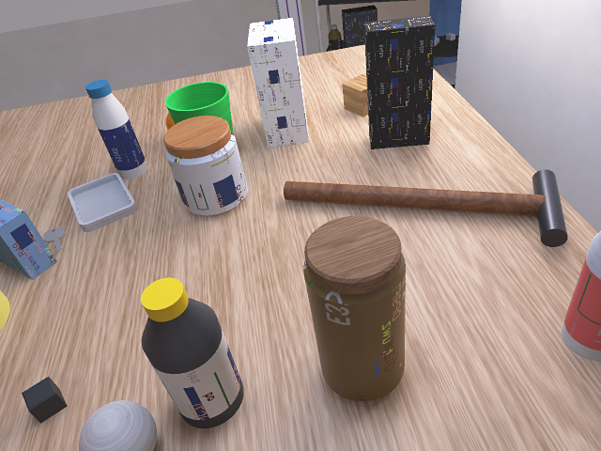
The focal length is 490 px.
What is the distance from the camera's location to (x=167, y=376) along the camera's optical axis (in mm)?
367

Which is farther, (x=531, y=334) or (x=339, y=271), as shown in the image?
(x=531, y=334)

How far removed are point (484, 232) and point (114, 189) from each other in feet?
1.677

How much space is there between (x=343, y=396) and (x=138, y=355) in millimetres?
209

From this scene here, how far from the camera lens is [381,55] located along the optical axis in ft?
2.034

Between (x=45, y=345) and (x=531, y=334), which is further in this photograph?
(x=45, y=345)

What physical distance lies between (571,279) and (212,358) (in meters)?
0.361

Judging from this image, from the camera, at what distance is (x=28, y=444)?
0.428 meters

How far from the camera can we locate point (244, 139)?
2.566ft

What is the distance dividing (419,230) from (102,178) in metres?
0.463

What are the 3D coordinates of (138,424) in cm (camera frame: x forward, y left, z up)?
(37.7, 12.3, -15.2)

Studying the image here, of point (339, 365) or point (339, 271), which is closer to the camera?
point (339, 271)

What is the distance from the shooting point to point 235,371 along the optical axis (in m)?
0.413

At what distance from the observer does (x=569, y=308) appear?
0.414m

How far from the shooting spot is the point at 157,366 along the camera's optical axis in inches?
14.31

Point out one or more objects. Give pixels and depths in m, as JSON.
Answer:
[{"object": "jar", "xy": [358, 305], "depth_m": 0.327}, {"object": "bottle", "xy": [190, 355], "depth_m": 0.355}]

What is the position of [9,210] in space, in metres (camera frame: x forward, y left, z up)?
(0.562, 0.327, 0.016)

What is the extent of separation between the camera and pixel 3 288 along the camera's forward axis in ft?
1.924
